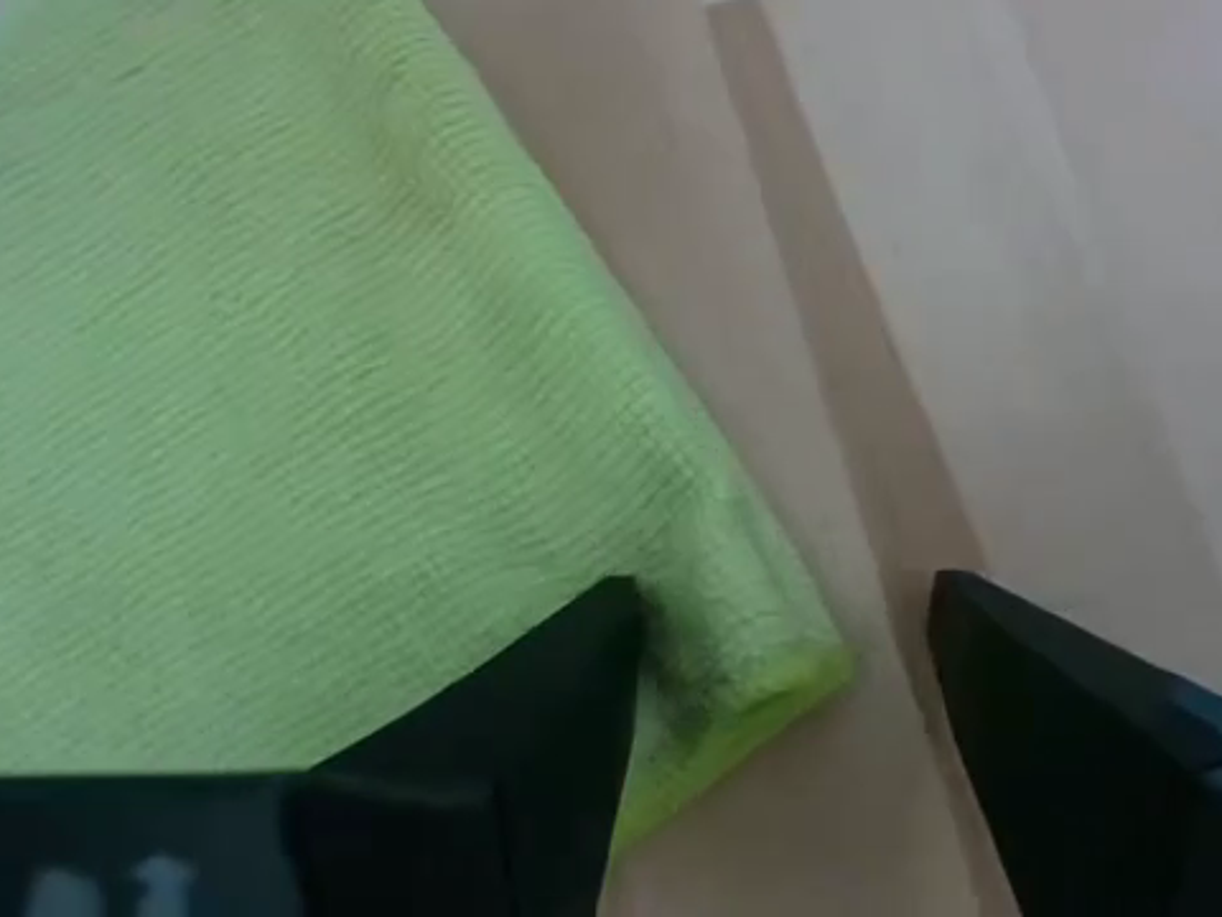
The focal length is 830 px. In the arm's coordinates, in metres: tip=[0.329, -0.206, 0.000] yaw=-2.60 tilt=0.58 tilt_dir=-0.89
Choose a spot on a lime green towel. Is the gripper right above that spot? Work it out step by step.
Lime green towel: at (299, 424)
Spot straight below the gripper: (780, 610)
Gap right in the image: about -0.070 m
Gap up in the image: about 0.028 m
Image right, in the arm's axes = (cos(yaw), sin(yaw)) = (cos(-2.60), sin(-2.60)) = (-0.857, -0.516)
Image up, in the arm's axes = (-sin(yaw), cos(yaw)) = (0.516, -0.857)
Move = gap right * image right + gap up * image up = -0.070 * (-0.857, -0.516) + 0.028 * (0.516, -0.857) = (0.074, 0.012) m
Target = tip + move = (0.329, -0.206) + (0.074, 0.012) = (0.403, -0.194) m
Length of the move = sqrt(0.074^2 + 0.012^2) = 0.075 m
Lined up (within 0.02 m)? 0.075 >= 0.02, so no
